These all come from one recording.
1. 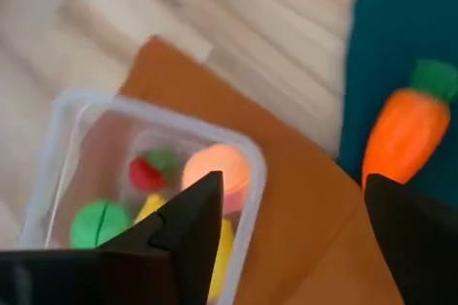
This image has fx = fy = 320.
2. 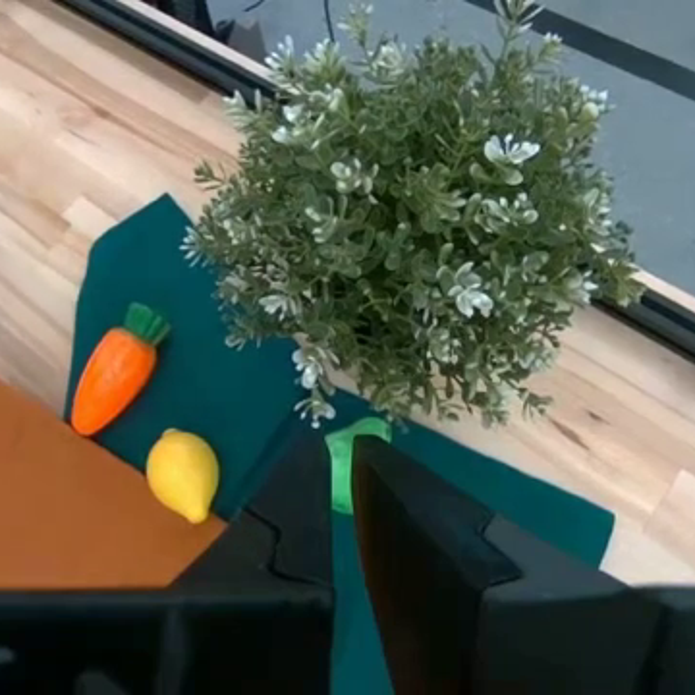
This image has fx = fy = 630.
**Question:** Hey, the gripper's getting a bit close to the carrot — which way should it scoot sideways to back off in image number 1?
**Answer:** left

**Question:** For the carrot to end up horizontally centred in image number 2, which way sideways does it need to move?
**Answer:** right

